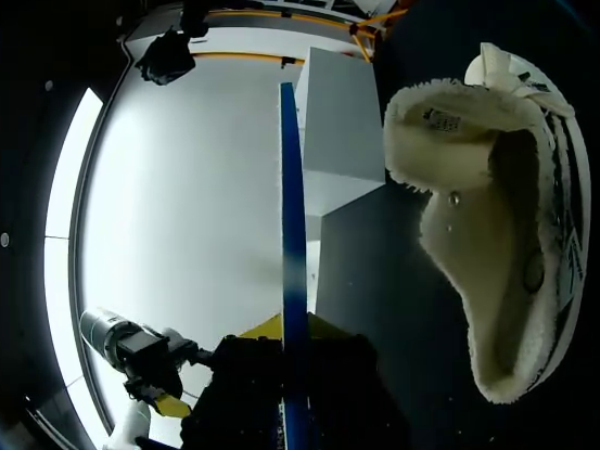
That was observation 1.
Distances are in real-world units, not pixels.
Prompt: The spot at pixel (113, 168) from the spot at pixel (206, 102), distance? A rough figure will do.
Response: 94 centimeters.

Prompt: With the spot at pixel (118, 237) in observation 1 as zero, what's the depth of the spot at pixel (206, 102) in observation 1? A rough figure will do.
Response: 22 centimeters.

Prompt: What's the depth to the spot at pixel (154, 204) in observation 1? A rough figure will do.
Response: 140 centimeters.

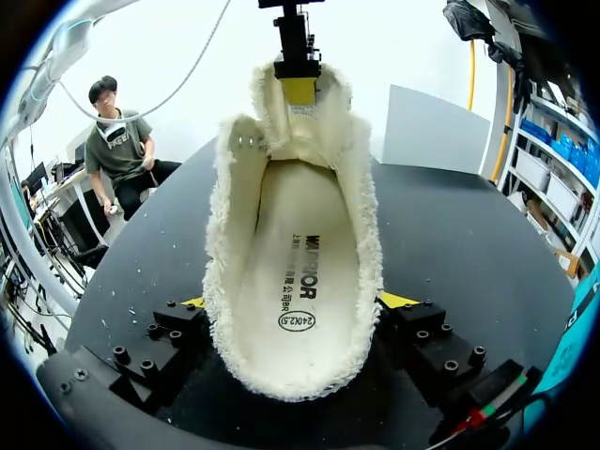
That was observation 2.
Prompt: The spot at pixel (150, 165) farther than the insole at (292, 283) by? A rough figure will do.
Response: 79 centimeters.

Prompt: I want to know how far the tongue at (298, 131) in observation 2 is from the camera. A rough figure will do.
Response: 16 centimeters.

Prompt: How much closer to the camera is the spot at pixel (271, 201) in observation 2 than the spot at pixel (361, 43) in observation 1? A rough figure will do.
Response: 142 centimeters.

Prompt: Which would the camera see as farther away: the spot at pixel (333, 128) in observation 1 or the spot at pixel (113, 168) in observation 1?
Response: The spot at pixel (113, 168) in observation 1.

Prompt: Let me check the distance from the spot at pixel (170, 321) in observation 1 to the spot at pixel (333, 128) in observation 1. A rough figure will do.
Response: 161 centimeters.

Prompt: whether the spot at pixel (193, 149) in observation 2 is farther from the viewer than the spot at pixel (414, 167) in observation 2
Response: Yes.

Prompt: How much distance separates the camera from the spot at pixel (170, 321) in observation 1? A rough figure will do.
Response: 132 centimeters.

